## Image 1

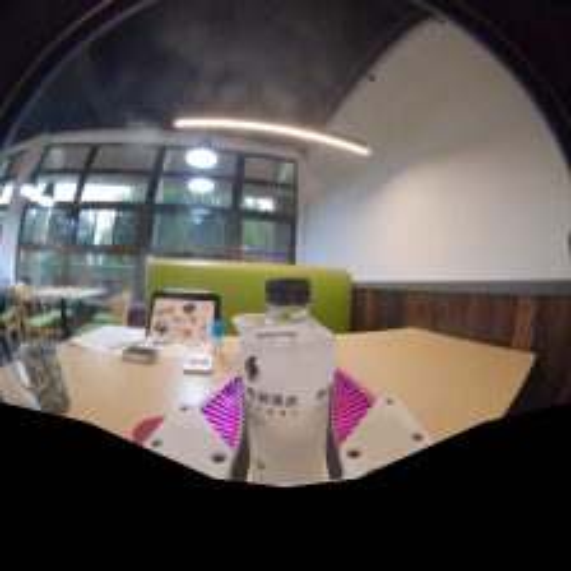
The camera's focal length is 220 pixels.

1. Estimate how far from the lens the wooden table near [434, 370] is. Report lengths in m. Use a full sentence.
The camera depth at the wooden table near [434, 370] is 0.40 meters.
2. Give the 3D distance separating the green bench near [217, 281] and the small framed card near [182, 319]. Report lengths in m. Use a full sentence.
A string stretched from the green bench near [217, 281] to the small framed card near [182, 319] would measure 0.59 meters.
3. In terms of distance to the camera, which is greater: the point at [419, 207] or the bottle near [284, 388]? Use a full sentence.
Depth comparison of the point at [419, 207] and the bottle near [284, 388]: the farther is the point at [419, 207].
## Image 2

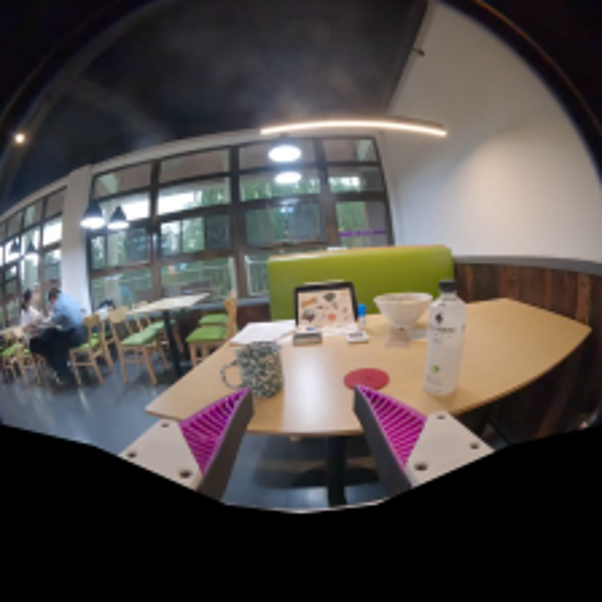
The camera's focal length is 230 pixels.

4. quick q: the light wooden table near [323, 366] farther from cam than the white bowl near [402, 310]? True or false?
False
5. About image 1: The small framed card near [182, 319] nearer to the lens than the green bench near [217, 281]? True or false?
True
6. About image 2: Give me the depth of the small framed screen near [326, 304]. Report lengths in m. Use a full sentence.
The small framed screen near [326, 304] lies at roughly 0.93 meters from the camera.
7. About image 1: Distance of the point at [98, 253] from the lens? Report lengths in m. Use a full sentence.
The camera's distance to the point at [98, 253] comes out to 2.02 meters.
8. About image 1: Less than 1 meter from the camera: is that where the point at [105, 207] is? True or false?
False
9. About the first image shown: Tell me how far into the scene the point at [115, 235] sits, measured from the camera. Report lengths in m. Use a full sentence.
From where the picture was taken, the point at [115, 235] is about 2.12 meters away.
